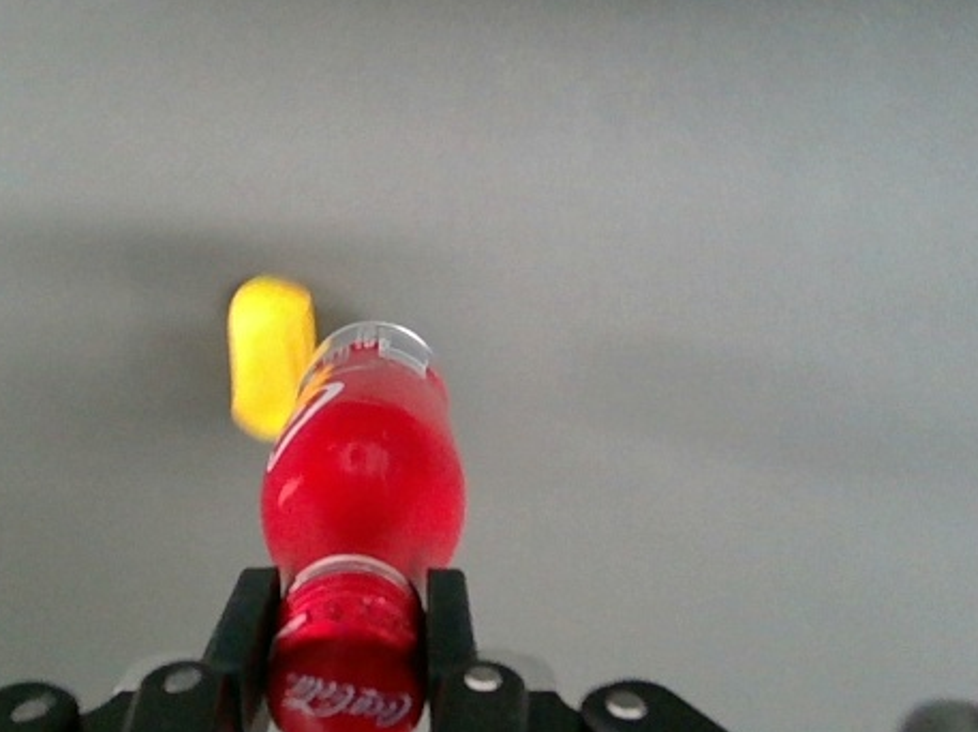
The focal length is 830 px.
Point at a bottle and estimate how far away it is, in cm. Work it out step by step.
Location: (362, 504)
Edges: (266, 541), (456, 541)
Apparent size = 456 − 266 = 190 px
Real size ≈ 4.3 cm
Depth = focal length × real size ÷ apparent size = 830 × 4.3 ÷ 190 = 18.8 cm
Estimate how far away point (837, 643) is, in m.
0.49
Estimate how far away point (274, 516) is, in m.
0.18
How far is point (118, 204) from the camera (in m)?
0.42
